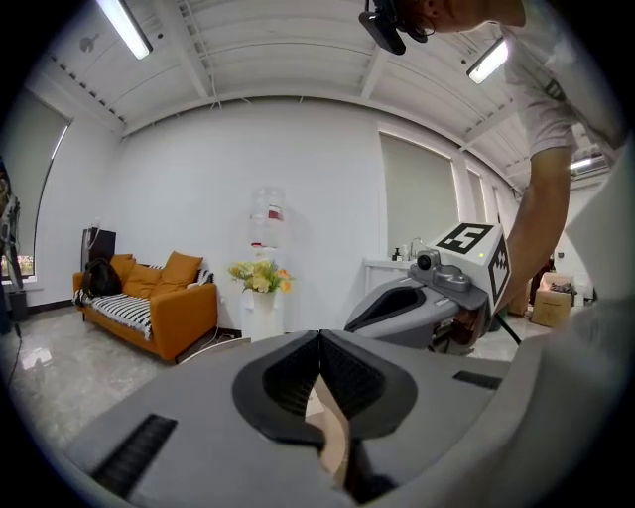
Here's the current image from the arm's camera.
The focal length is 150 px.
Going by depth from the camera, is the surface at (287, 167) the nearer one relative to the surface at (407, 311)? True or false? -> false
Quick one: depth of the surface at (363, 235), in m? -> 1.43 meters
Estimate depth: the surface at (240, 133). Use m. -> 1.33 meters
